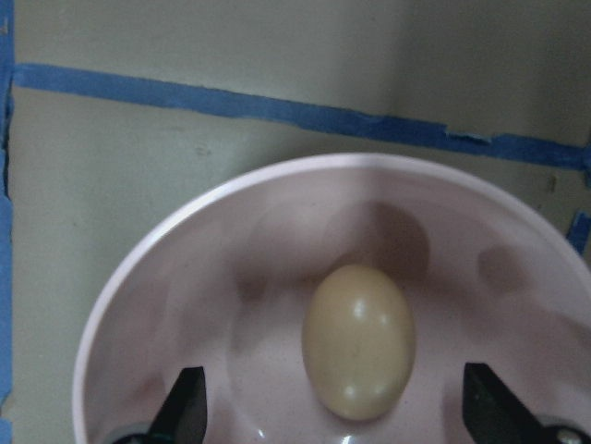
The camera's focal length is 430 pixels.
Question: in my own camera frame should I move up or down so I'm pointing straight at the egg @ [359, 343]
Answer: up

